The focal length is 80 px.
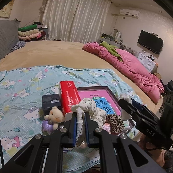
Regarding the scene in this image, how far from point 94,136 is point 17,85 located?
509 mm

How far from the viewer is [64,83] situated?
355 mm

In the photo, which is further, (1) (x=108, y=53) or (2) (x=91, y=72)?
(1) (x=108, y=53)

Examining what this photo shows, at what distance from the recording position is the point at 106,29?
2723mm

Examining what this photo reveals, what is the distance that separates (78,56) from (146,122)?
914 mm

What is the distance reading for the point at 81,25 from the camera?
230.1 cm

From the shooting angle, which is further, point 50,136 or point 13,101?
point 13,101

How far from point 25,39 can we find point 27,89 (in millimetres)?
1591

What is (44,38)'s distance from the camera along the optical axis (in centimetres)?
147.6

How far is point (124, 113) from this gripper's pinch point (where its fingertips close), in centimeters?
9.6

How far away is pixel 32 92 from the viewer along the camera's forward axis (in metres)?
0.36

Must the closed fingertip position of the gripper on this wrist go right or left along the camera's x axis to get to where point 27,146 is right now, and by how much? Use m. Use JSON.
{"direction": "left", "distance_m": 0.040}

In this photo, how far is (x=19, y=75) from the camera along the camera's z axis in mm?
418

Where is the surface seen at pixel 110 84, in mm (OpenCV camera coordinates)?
(176, -14, 596)

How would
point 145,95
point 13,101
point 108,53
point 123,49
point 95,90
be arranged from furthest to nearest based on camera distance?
point 123,49, point 108,53, point 145,95, point 95,90, point 13,101

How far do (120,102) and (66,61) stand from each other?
0.67m

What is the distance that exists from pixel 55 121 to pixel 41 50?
3.204ft

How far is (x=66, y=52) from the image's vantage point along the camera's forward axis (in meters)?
0.94

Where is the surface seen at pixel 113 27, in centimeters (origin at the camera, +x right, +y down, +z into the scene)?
(118.4, -247.9, 264.6)

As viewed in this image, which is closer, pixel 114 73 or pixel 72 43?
pixel 114 73

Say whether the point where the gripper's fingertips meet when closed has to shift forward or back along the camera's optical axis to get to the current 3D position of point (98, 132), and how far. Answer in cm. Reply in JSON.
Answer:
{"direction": "back", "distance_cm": 5.7}

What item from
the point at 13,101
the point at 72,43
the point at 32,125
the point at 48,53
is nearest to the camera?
the point at 32,125

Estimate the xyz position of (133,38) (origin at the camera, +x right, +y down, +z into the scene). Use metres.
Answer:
(1.573, -1.595, 2.040)

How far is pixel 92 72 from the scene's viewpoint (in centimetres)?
68.5

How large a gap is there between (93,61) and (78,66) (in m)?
0.27

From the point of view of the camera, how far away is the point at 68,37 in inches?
95.49

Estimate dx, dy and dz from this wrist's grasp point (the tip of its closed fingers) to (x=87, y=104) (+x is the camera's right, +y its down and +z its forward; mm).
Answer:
(10, -20, -11)
